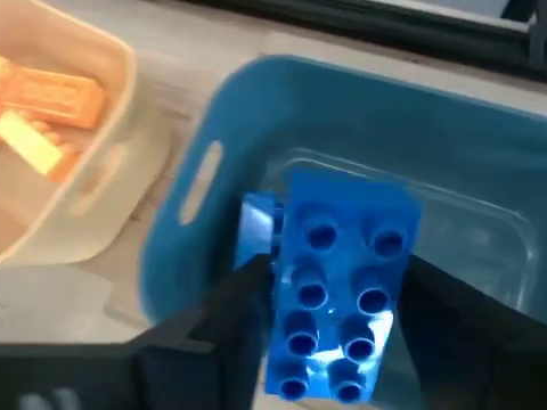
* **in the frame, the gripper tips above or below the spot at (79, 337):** above
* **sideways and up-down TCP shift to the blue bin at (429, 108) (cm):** 6 right, 4 up
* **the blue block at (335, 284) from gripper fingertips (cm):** 2
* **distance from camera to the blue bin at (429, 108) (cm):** 19
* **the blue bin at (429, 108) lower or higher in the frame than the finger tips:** higher
